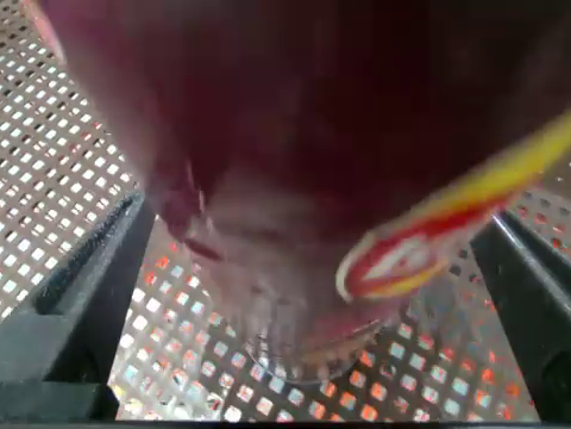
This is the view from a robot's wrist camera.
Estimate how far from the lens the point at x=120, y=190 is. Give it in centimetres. Estimated at 23.9 cm.
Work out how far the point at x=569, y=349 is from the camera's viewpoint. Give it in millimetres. It's 79 mm away.
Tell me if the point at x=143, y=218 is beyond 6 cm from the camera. Yes
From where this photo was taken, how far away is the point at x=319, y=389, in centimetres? I'd say 19.2 cm.
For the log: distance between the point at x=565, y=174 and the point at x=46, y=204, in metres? 0.303 m
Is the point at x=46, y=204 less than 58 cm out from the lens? Yes
